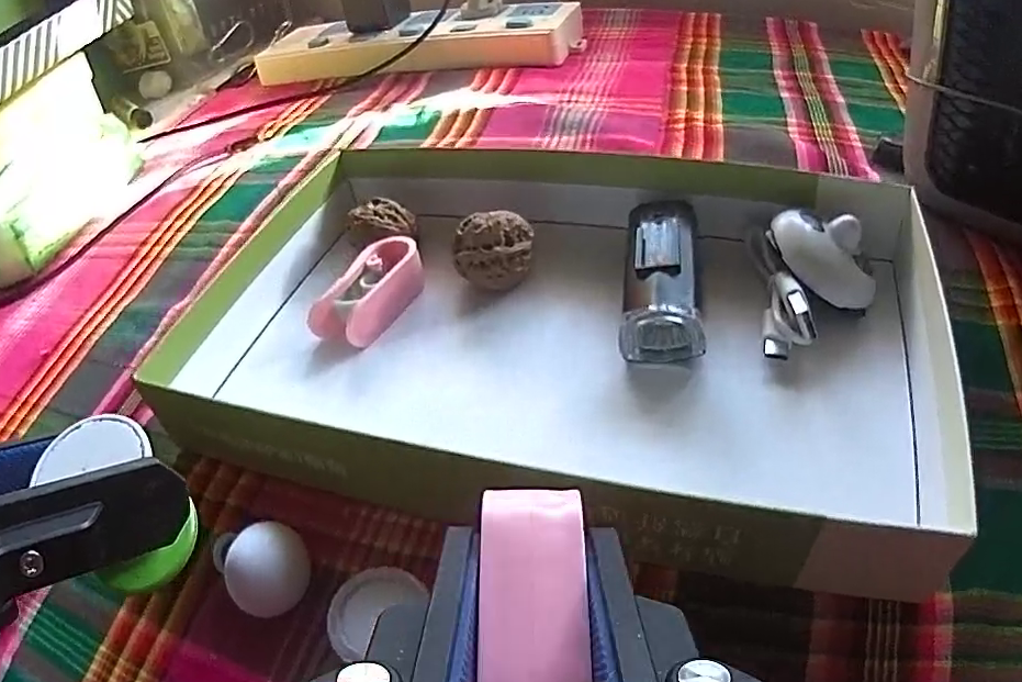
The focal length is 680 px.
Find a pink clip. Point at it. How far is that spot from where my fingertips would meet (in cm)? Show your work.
Where the fingertips would meet: at (528, 565), depth: about 12.9 cm
Pink clip: at (384, 279), depth: about 23.8 cm
Ahead = object depth - fingertip depth = 23.8 - 12.9 = 10.9 cm
Right of the fingertips: about -5.1 cm
Down from the fingertips: about -7.2 cm
Distance = sqrt(ahead^2 + right^2 + down^2) = sqrt(10.9^2 + (-5.1)^2 + (-7.2)^2) = 14.0 cm
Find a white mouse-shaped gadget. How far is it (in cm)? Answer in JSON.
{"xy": [817, 248], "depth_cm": 21.0}
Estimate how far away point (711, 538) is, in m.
0.149
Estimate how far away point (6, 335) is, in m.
0.299
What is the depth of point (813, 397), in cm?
19.8
